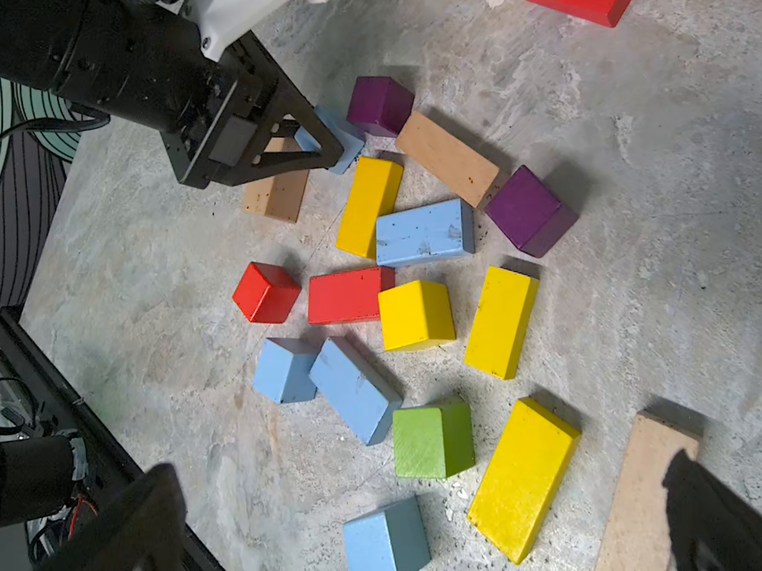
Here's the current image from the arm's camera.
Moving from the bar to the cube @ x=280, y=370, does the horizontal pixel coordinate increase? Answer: No
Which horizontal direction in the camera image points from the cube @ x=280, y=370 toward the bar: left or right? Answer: Right
